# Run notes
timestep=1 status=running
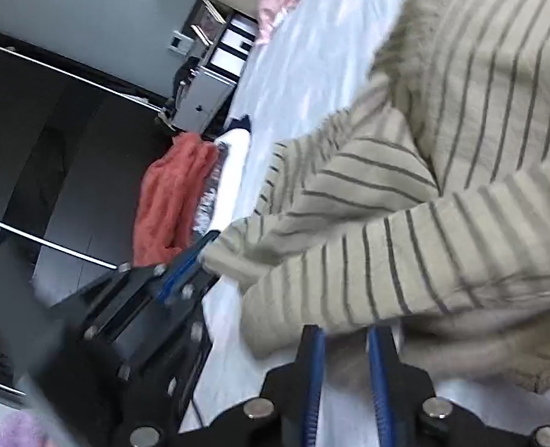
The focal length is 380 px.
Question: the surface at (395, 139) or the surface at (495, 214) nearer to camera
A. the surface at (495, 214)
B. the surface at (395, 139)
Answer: A.

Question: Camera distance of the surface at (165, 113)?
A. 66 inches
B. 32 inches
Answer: A.

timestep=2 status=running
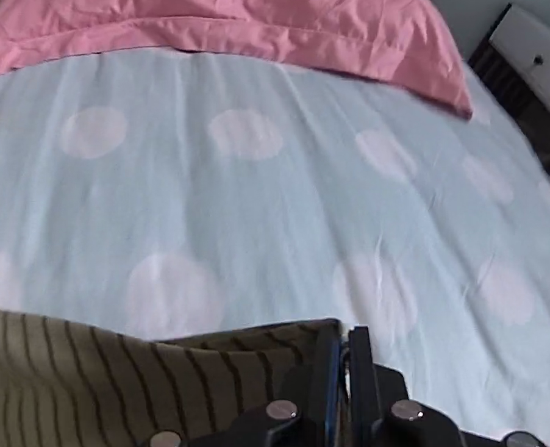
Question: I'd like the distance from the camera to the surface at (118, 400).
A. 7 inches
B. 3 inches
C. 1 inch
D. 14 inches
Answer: A.

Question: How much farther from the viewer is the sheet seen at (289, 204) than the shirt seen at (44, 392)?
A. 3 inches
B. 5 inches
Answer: B.

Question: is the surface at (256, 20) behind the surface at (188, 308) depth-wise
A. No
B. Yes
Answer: B.

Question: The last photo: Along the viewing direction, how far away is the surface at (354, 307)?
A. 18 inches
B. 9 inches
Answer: B.

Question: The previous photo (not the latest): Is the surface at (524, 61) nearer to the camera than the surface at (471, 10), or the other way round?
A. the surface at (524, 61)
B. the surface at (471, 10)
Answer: A.

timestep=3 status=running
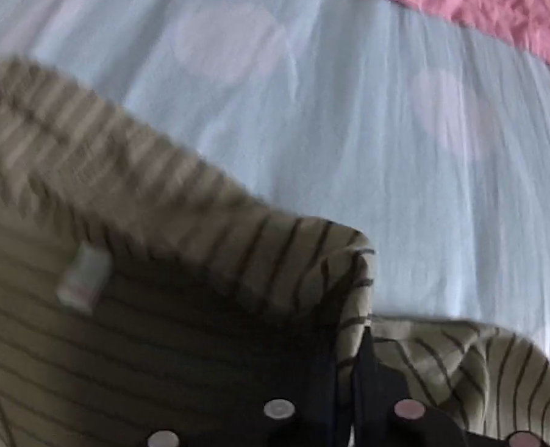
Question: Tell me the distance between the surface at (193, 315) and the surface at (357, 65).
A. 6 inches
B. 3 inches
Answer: A.

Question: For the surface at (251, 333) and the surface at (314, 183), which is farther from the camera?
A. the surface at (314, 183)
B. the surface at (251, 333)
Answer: A.

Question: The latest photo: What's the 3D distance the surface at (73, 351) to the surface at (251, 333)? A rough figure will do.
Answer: 3 inches

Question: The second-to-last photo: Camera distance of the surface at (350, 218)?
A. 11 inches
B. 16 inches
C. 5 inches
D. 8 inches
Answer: A.

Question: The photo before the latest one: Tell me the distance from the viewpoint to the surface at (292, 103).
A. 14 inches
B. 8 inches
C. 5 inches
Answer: A.

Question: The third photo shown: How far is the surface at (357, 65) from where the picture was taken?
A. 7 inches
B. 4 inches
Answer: A.

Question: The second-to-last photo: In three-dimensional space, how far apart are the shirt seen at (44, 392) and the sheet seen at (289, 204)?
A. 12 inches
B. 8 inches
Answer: B.

